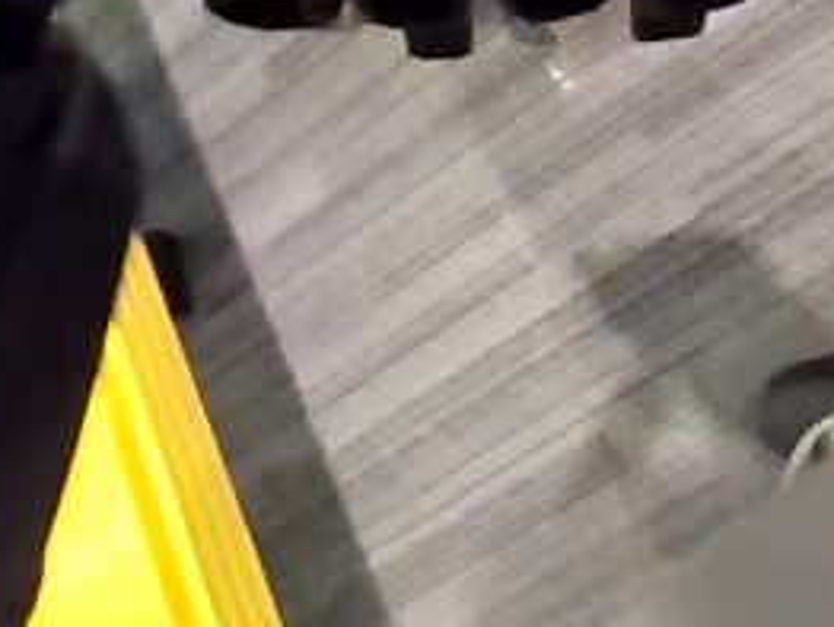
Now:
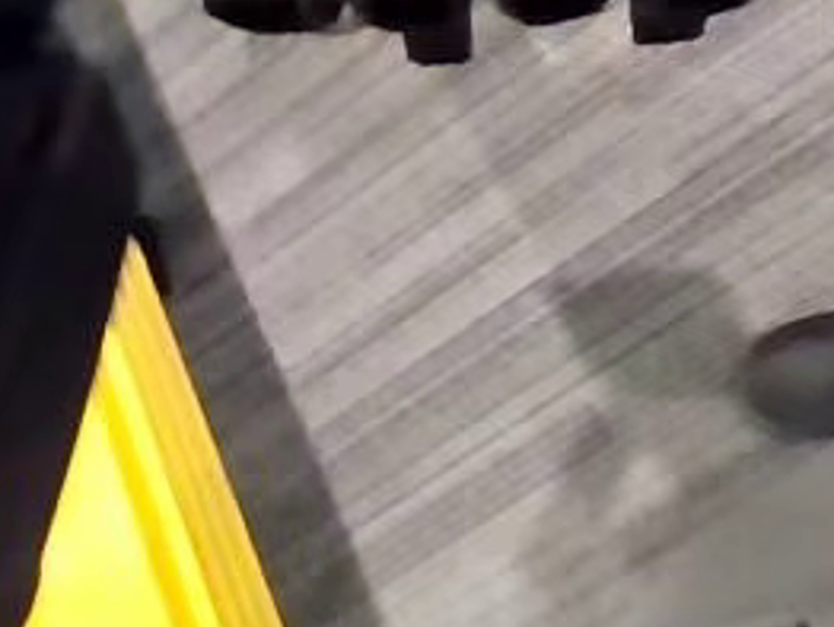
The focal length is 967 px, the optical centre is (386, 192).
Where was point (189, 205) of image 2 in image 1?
[211, 225]
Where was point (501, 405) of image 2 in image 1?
[515, 433]
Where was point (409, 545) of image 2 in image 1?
[424, 569]
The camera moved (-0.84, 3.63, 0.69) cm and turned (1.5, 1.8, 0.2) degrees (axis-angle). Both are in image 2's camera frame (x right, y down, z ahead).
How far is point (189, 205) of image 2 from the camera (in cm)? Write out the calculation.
Same point in image 1: (211, 225)
Lens distortion: small
Corrected for the turn = (211, 225) rotated by (-1.5, -1.8, -0.2) degrees = (179, 251)
Disparity in y = 251 - 205 = 46 px
Pixels from centre = 251 - 192 = 59 px
Depth = (focal length * move down - pixels from centre * move ahead) / disparity = (967 * 3.63 - 59 * 0.69) / 46 = (3510.21 - 40.71) / 46 = 3469.5 / 46 = 75.4 cm
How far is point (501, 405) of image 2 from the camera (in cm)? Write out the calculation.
Same point in image 1: (515, 433)
Lens distortion: small
Corrected for the turn = (515, 433) rotated by (-1.5, -1.8, -0.2) degrees = (486, 459)
Disparity in y = 459 - 405 = 54 px
Pixels from centre = 459 - 192 = 267 px
Depth = (focal length * move down - pixels from centre * move ahead) / disparity = (967 * 3.63 - 267 * 0.69) / 54 = (3510.21 - 184.23) / 54 = 3325.98 / 54 = 61.6 cm
